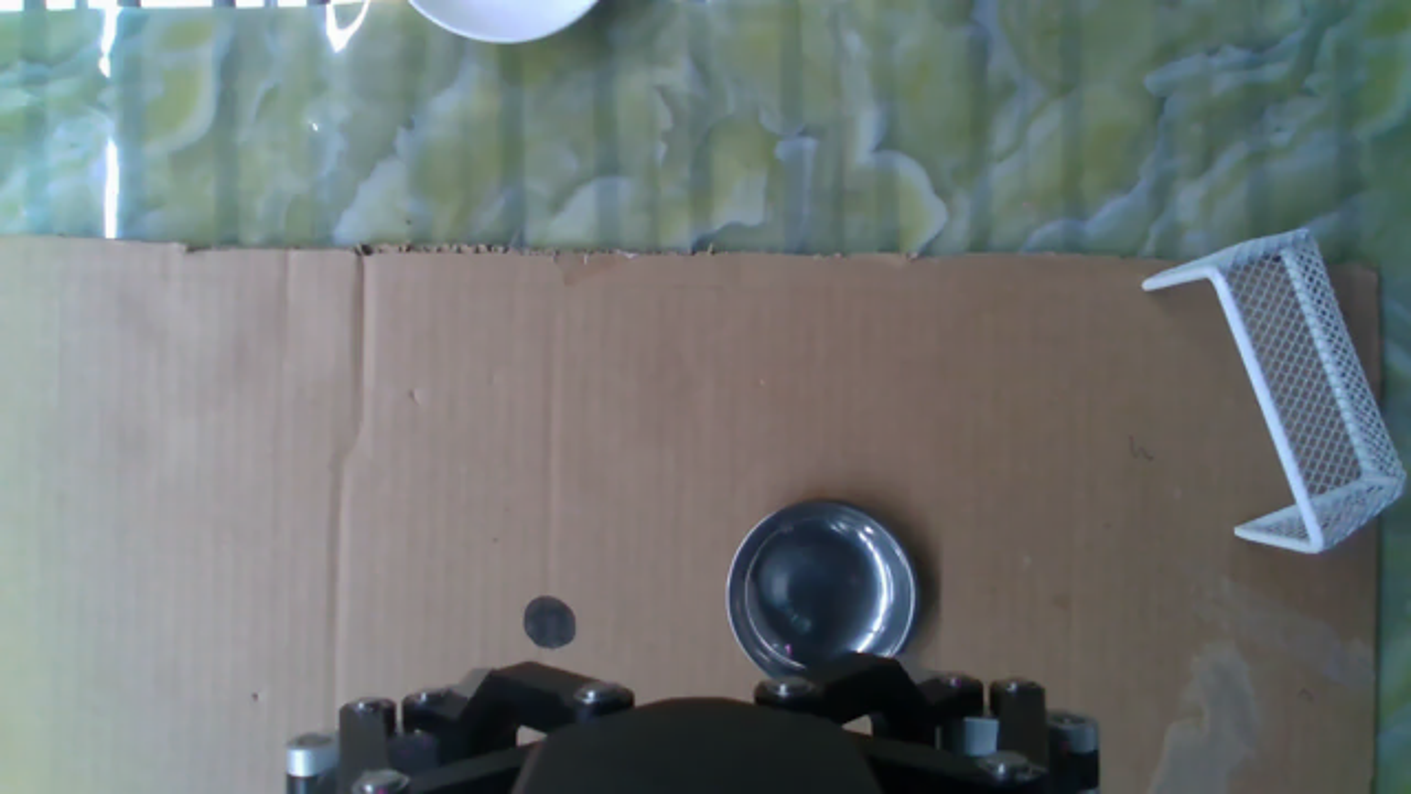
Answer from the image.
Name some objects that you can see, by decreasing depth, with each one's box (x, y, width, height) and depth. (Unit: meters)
1. round metal bowl: [728, 501, 189, 176]; 0.407 m
2. white mesh toy goal: [1142, 229, 262, 325]; 0.368 m

